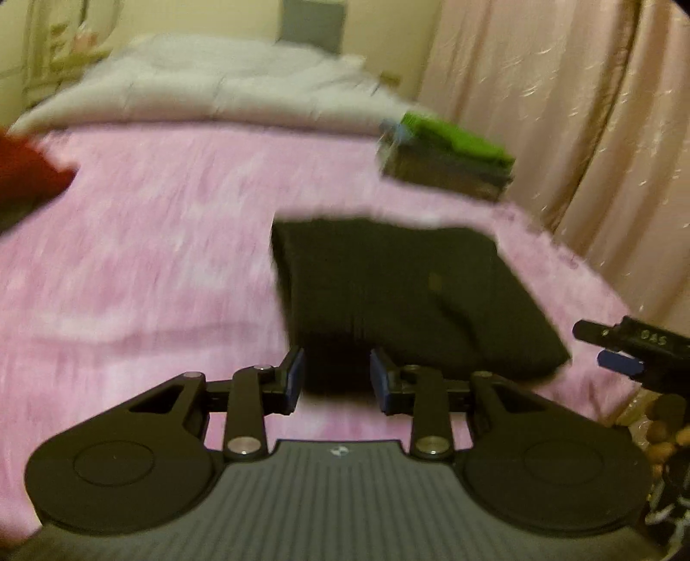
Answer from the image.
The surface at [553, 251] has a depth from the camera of 575 millimetres.
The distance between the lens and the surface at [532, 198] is 1253 millimetres.
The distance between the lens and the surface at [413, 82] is 2001 millimetres.
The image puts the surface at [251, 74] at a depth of 1140 millimetres.
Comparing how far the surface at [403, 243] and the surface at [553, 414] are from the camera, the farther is the surface at [403, 243].
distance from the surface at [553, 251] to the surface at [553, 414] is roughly 658 millimetres
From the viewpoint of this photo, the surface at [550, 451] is 49 millimetres away.
